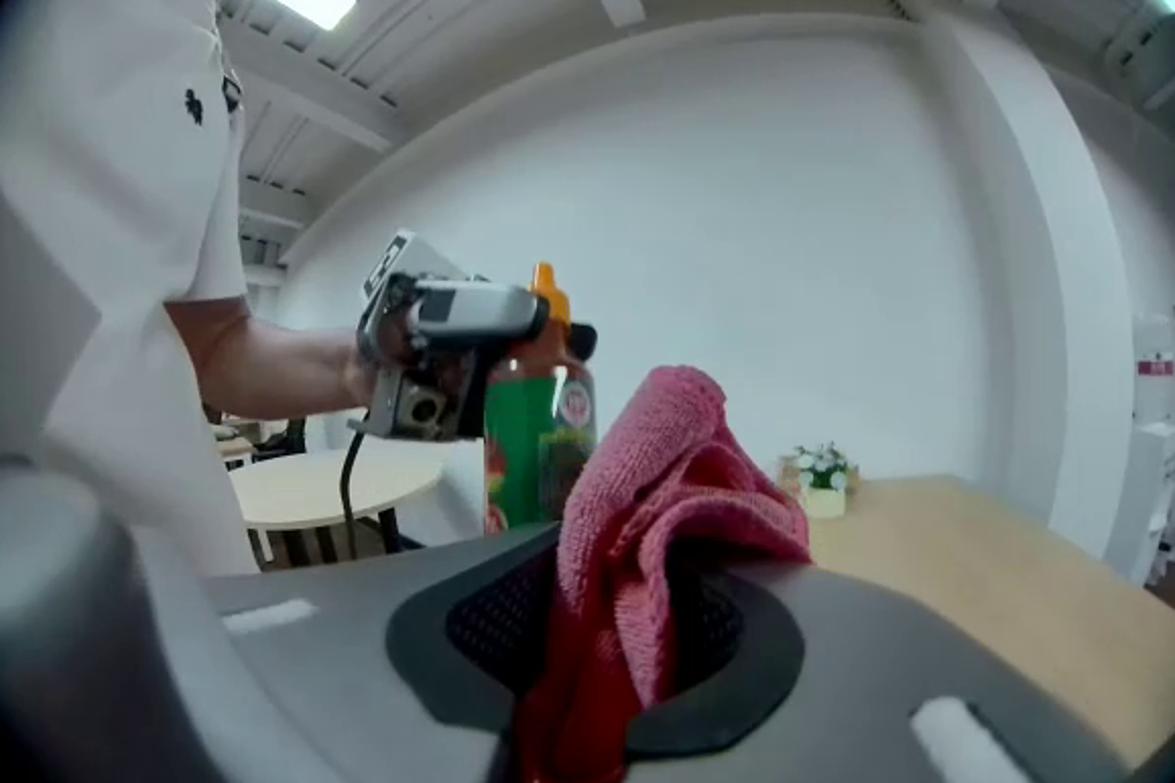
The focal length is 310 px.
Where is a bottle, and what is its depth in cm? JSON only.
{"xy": [541, 424], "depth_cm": 12.1}
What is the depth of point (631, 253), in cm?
107.0
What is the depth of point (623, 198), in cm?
107.9
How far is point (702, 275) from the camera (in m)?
0.975
